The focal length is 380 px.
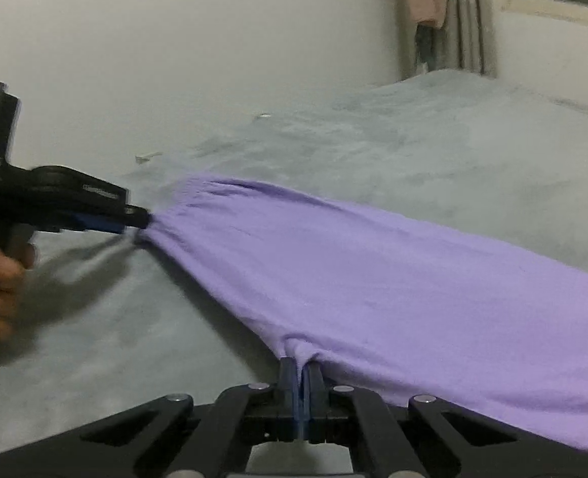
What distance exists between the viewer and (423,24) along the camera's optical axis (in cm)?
177.4

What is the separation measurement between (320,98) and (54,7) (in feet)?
4.072

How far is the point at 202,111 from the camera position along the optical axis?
4.186 ft

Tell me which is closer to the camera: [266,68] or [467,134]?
[467,134]

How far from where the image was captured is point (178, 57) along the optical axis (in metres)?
1.139

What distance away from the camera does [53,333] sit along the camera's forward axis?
231 mm

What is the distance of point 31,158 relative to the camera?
2.885 ft

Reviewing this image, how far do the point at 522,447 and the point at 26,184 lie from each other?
27.2 cm

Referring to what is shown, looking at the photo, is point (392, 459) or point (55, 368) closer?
point (392, 459)

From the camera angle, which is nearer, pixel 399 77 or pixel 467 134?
pixel 467 134

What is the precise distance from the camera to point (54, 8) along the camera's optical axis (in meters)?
0.776

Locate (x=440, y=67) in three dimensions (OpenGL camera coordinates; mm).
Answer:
(873, 1056, -1984)

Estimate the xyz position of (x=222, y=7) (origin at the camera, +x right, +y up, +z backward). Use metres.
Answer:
(-0.263, 0.867, -1.190)

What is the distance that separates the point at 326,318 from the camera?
18.9cm

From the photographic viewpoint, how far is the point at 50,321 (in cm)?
24.3

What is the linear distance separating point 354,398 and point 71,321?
0.786 ft

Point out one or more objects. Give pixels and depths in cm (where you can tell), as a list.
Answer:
- grey bedspread (469, 142): 52.5 cm
- purple trousers (393, 284): 21.4 cm
- gathered waistband (211, 190)

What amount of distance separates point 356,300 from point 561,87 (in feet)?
7.580
